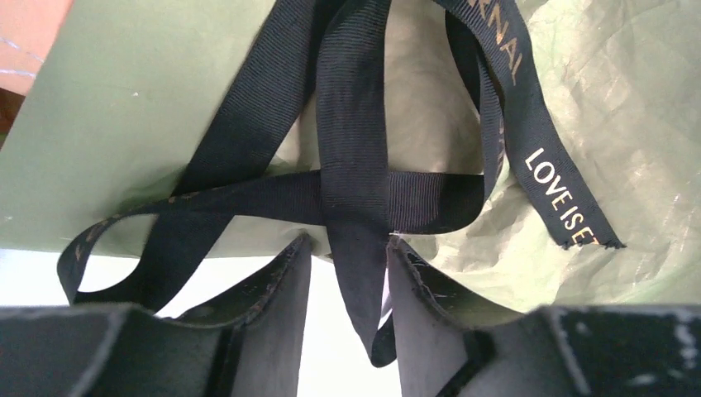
Could you tell me how far apart the point at column 666, row 298 and the ribbon @ column 355, row 124 really are?
Options: 709mm | 189mm | 98mm | 366mm
189mm
Find the depth of the ribbon @ column 355, row 124.
Options: 63mm | 237mm | 123mm | 33mm
123mm
How far off is the point at column 441, row 218 from whoever took this picture?
Options: 22mm | 144mm | 77mm | 42mm
144mm
If I drew a straight line from the point at column 601, row 133 to the point at column 108, row 53, how long would it be?
Options: 42mm | 118mm | 198mm | 70mm
198mm
Next, the distance between the point at column 18, row 147 and the point at column 469, row 222.
Options: 77mm | 165mm
165mm
Checking: how far is the point at column 463, row 270 from my camera right now?
Options: 172mm | 628mm | 329mm | 1200mm
172mm
Tell me which of the point at column 601, row 133 and the point at column 108, row 53 sits nearer to the lens.
Options: the point at column 108, row 53 | the point at column 601, row 133
the point at column 108, row 53
